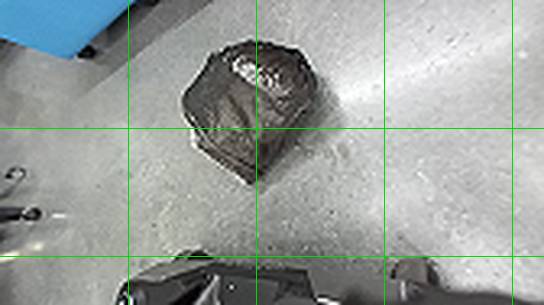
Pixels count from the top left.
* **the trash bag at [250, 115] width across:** 10.0 inches
